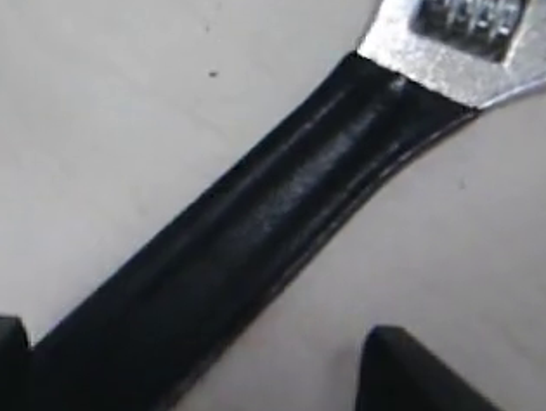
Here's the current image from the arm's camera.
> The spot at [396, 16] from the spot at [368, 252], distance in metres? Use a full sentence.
The distance separating the spot at [396, 16] and the spot at [368, 252] is roughly 0.041 m.
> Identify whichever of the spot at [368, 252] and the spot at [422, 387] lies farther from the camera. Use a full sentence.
Comparing the spot at [422, 387] and the spot at [368, 252], the more distant object is the spot at [368, 252].
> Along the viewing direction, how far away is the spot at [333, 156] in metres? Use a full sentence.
The camera depth at the spot at [333, 156] is 0.144 m.
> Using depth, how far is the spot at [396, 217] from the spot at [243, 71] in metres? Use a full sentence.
The spot at [396, 217] and the spot at [243, 71] sit about 0.036 m from each other.
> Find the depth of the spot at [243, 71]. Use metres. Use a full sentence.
The distance between the lens and the spot at [243, 71] is 0.149 m.
